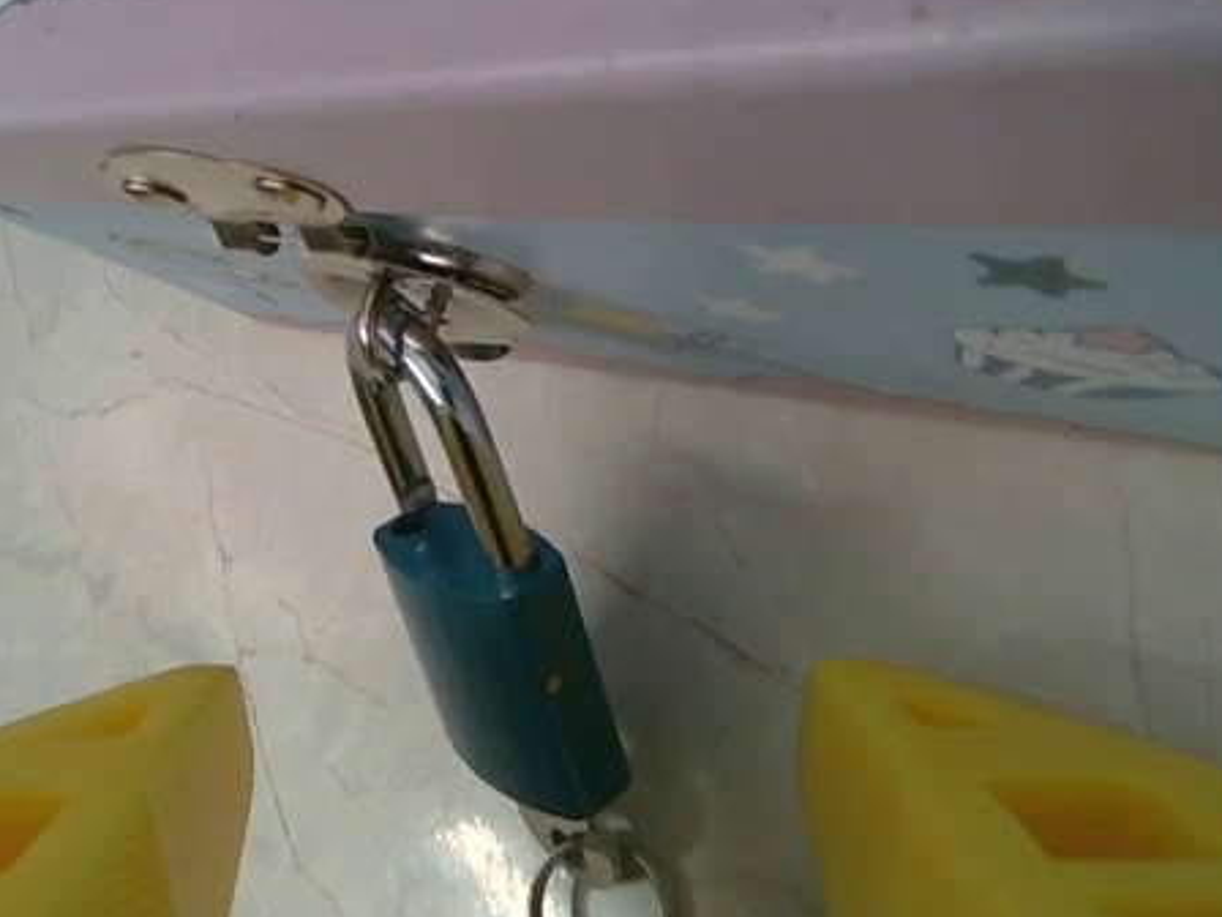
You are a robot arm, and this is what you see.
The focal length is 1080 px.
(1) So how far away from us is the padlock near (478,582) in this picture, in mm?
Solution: Roughly 95 mm.
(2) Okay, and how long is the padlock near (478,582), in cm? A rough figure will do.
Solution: It's 5 cm long.
